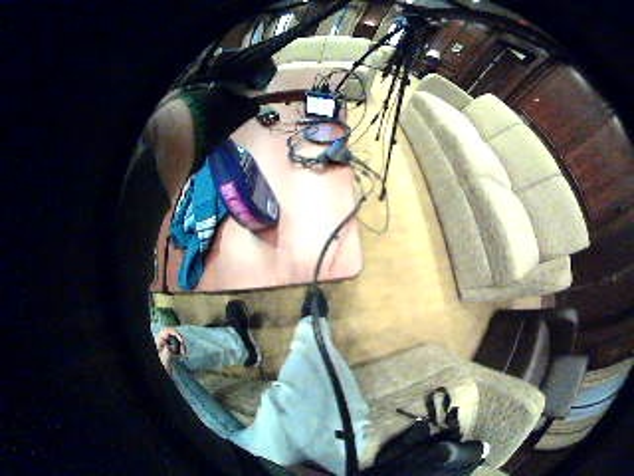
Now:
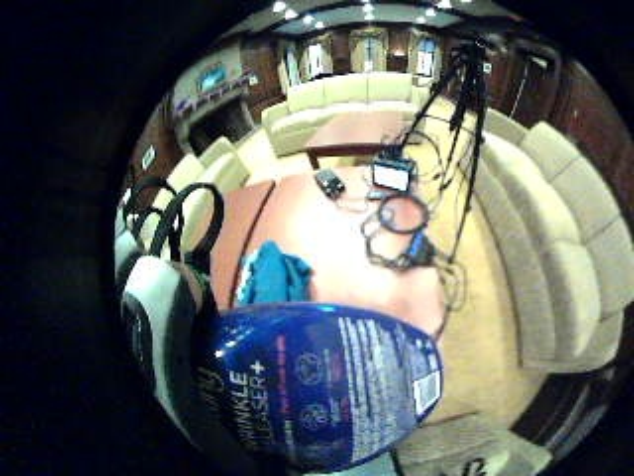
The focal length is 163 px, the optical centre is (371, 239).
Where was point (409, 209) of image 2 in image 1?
[333, 128]
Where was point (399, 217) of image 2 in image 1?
[322, 132]
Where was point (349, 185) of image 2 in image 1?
[283, 115]
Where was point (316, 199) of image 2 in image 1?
[255, 127]
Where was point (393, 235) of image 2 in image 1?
[315, 144]
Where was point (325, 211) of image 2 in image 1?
[259, 133]
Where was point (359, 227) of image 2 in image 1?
[286, 140]
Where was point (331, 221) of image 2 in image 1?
[265, 139]
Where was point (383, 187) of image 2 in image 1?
[313, 115]
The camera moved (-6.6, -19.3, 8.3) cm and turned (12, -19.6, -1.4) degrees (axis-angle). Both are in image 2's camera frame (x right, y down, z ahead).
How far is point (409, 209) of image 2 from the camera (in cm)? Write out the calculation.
In image 1: (333, 128)
Lens distortion: too large to triangulate
Estimated depth: about 48.9 cm
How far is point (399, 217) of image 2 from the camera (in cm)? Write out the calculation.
In image 1: (322, 132)
Lens distortion: too large to triangulate
Estimated depth: about 47.6 cm
